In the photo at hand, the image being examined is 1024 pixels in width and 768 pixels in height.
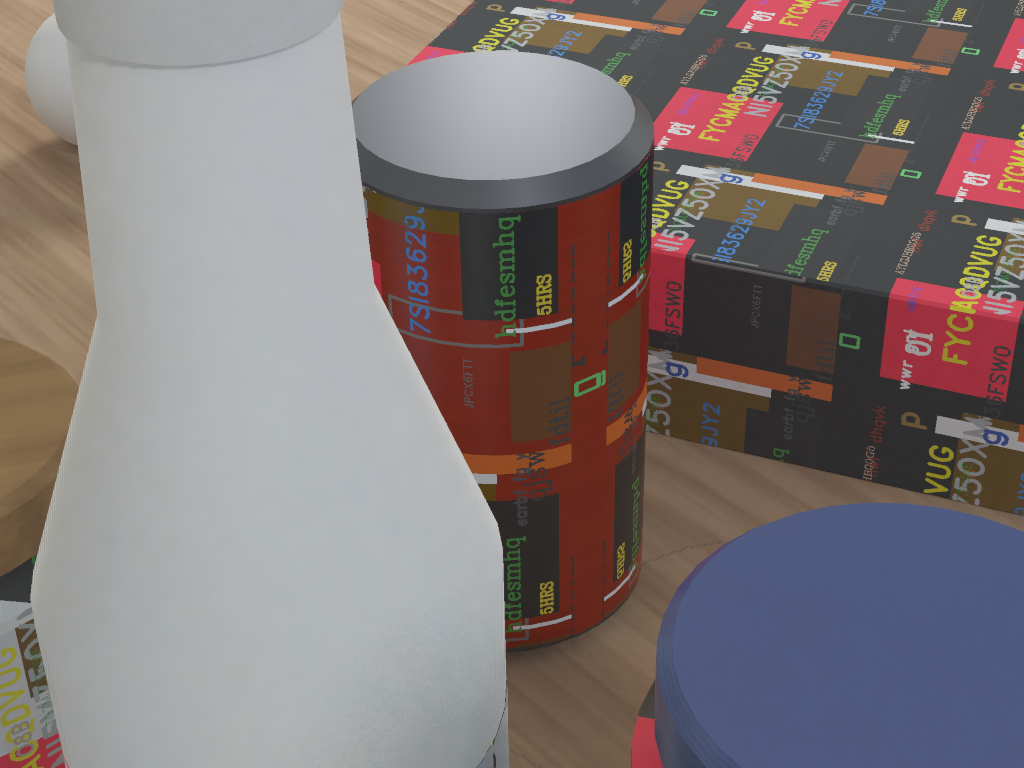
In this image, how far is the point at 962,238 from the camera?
1.505 feet

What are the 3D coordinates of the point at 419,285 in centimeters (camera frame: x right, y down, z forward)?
(-1.8, -1.9, 36.4)

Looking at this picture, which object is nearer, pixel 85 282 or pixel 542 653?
pixel 542 653

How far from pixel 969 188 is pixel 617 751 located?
0.182m

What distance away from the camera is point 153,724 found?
21.4cm

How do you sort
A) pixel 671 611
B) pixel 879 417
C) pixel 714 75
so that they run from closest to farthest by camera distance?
pixel 671 611 → pixel 879 417 → pixel 714 75

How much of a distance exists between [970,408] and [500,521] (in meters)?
0.127

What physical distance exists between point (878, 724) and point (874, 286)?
0.232m

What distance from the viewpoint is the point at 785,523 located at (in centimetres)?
25.4

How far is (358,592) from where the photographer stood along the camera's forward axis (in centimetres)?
21.2

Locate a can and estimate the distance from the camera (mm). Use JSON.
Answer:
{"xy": [525, 305], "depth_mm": 364}

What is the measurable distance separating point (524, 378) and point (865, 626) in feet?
0.483

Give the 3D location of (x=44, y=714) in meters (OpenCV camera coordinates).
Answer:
(-0.082, 0.058, 0.325)

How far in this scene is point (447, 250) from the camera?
35.7 centimetres

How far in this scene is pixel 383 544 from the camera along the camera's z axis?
0.698ft

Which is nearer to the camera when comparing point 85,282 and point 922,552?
point 922,552

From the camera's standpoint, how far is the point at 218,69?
0.598 ft

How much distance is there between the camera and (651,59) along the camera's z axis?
21.53 inches
